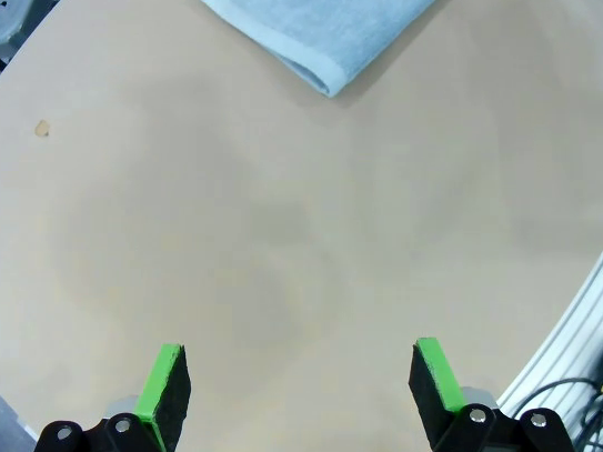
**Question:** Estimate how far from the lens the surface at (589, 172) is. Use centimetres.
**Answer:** Approx. 33 cm

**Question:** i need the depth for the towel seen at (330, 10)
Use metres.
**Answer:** Approx. 0.33 m

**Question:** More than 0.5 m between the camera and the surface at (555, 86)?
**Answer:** No

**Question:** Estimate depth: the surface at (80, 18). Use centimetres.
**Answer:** Approx. 32 cm

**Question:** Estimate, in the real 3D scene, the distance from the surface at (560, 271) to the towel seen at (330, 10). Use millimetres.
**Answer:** Approx. 321 mm

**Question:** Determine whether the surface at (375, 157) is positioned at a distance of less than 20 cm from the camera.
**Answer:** No

